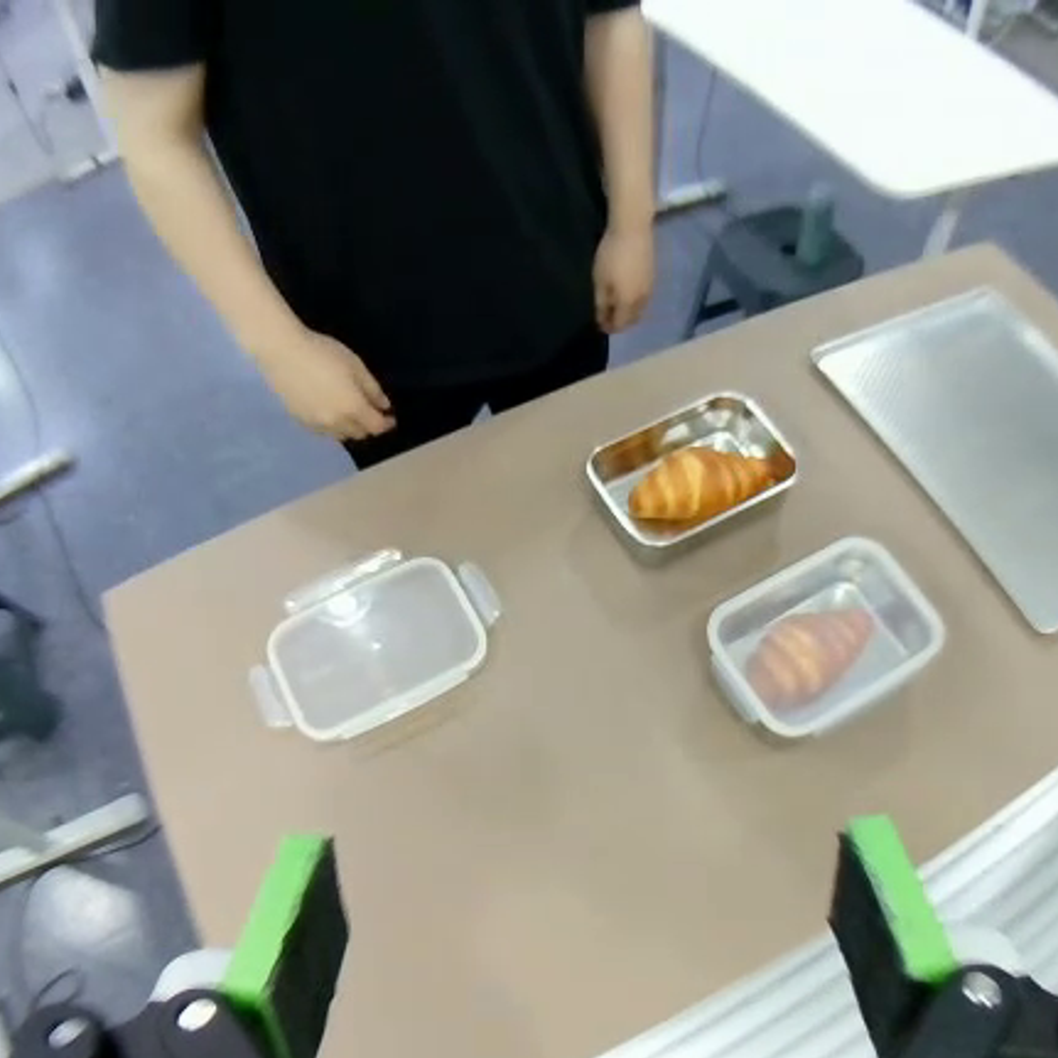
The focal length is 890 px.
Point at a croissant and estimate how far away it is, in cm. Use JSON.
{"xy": [803, 651], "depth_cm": 74.5}
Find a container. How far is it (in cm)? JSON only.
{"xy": [853, 575], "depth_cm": 80.1}
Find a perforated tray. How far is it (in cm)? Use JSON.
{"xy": [995, 423], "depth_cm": 92.3}
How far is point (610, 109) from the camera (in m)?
0.81
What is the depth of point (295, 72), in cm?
61.8
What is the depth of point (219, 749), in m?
0.74
